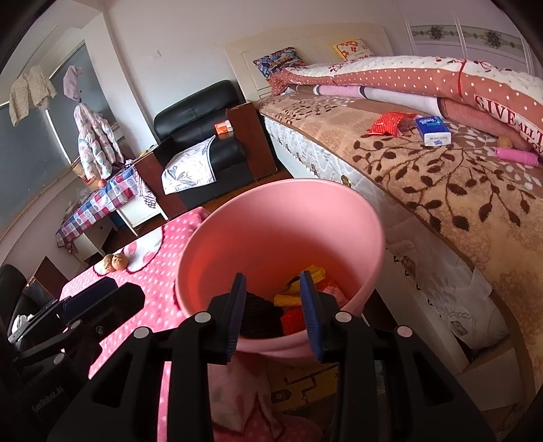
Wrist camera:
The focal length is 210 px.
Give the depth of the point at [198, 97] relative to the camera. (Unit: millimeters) Approximately 1493 millimeters.
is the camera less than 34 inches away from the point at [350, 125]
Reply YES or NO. YES.
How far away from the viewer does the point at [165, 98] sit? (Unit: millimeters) Approximately 1522 millimeters.
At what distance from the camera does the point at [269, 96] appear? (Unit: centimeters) Approximately 150.3 centimeters.
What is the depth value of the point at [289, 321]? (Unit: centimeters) Approximately 30.1 centimeters.
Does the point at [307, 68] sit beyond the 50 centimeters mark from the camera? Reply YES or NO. YES.
